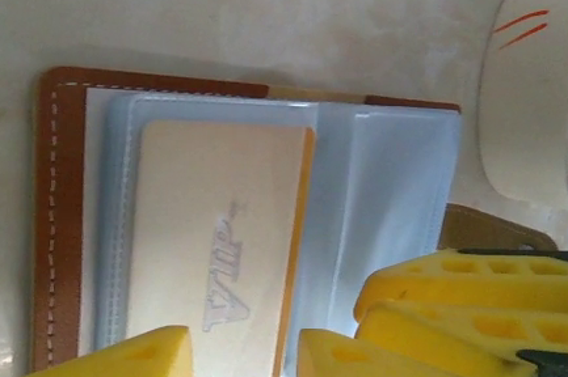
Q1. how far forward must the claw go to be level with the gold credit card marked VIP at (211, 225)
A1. 1.3 in.

